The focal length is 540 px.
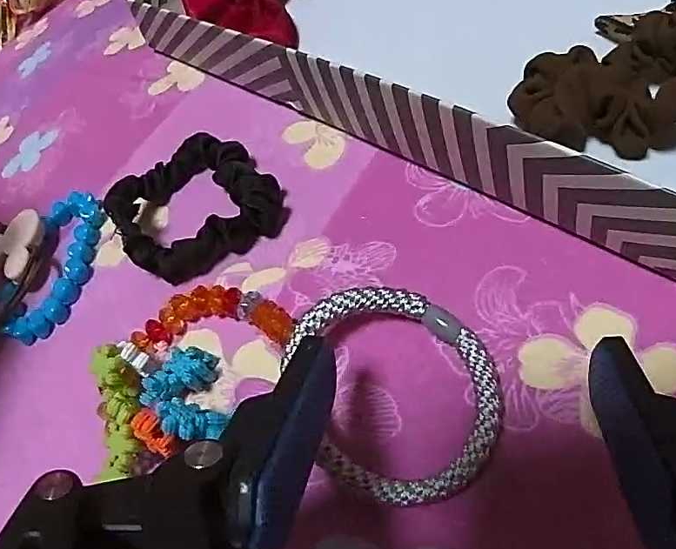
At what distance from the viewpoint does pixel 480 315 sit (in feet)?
0.482

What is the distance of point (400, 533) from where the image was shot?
12.3cm

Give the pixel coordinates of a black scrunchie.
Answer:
(205, 204)

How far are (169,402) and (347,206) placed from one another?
87mm

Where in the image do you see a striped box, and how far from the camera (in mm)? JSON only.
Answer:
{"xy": [623, 222], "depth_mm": 126}

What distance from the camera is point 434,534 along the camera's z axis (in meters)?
0.120

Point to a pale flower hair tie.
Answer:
(17, 244)

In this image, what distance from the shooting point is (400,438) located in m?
0.136

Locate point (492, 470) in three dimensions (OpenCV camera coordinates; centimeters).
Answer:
(3.6, 5.0, 12.4)

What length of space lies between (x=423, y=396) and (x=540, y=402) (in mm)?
31

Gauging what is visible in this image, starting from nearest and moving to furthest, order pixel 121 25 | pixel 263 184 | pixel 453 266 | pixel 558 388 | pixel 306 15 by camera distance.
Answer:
pixel 558 388, pixel 453 266, pixel 263 184, pixel 306 15, pixel 121 25

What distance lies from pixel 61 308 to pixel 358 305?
12.3cm

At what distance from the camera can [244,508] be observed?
7.7 centimetres

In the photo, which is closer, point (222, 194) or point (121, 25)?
point (222, 194)

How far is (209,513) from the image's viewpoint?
0.074 m

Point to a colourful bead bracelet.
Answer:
(170, 377)

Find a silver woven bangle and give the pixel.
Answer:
[415, 394]

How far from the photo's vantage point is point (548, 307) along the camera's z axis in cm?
14.2

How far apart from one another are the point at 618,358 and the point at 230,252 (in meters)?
0.133

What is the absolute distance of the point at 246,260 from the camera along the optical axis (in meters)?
0.182

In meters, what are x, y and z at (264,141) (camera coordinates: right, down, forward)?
(-0.031, -0.053, 0.212)

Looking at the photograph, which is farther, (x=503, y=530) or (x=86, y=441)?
(x=86, y=441)
